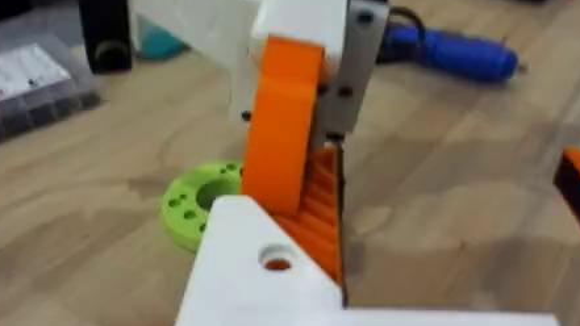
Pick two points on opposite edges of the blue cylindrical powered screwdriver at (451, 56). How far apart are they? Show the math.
Physical span ~ 4.5 cm
Edge pixels: (448, 72), (456, 34)
Apparent span = sqrt((456 - 448)**2 + (72 - 34)**2) = 39 px
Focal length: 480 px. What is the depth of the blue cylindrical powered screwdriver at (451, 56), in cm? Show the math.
Distance = focal length * physical span / apparent span = 480 * 4.5 / 39 = 55.4 cm
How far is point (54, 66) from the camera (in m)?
0.498
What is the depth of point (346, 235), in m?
0.378
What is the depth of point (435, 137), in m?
0.484
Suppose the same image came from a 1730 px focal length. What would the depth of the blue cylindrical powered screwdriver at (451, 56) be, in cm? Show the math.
Distance = focal length * physical span / apparent span = 1730 * 4.5 / 39 = 199.6 cm
